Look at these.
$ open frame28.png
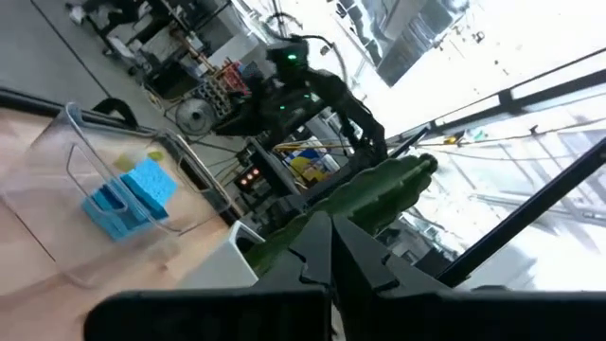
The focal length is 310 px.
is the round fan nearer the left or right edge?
left
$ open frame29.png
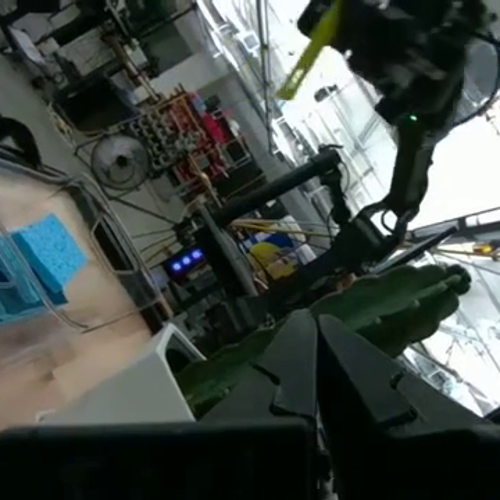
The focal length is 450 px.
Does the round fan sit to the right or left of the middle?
left
